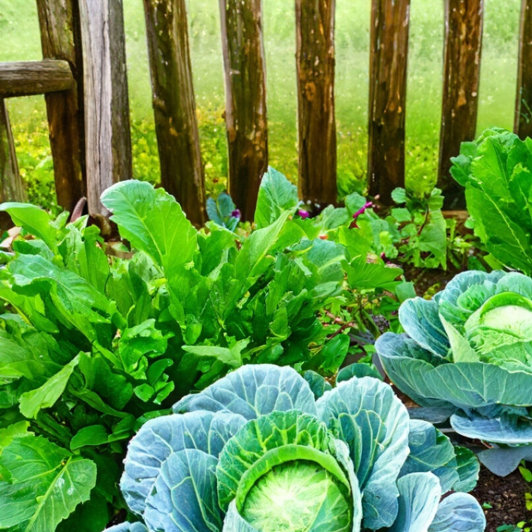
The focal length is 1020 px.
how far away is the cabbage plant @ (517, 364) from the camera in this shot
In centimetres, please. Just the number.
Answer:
161
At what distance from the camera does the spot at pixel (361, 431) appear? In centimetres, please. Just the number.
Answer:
135
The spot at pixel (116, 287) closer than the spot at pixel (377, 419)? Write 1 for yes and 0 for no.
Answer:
0
